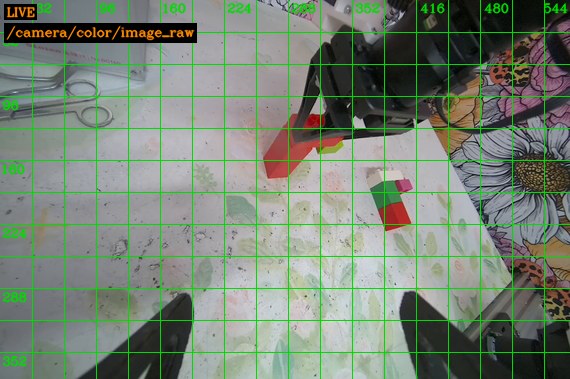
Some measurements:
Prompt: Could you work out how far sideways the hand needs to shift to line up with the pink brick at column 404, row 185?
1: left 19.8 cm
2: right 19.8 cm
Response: 2

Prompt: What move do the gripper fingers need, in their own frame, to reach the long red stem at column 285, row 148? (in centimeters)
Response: Left 1.8 cm, up 0.6 cm and forward 19.0 cm

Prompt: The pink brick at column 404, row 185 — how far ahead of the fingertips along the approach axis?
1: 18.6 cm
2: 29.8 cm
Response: 2

